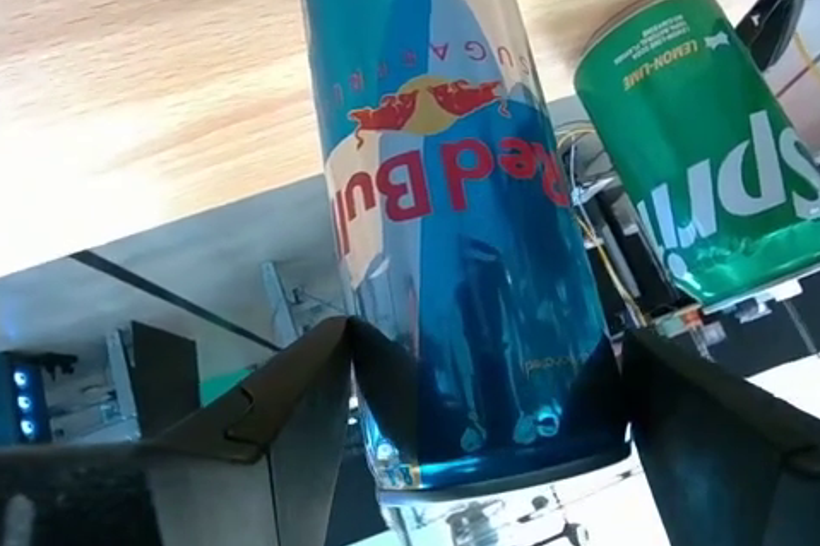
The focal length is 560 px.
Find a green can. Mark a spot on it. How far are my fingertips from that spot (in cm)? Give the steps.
Where the fingertips would meet: pixel (496, 351), depth ≈ 10.9 cm
Green can: pixel (707, 136), depth ≈ 20.1 cm
Ahead = object depth − fingertip depth = 20.1 − 10.9 = 9.2 cm
Right of the fingertips ≈ 8.6 cm
Down from the fingertips ≈ -6.2 cm
Straight-line distance = √(ahead² + right² + down²) = √(9.2² + 8.6² + (-6.2)²) = 14.0 cm
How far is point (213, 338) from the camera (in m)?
3.209
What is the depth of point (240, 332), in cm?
332.8
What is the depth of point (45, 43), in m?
0.139
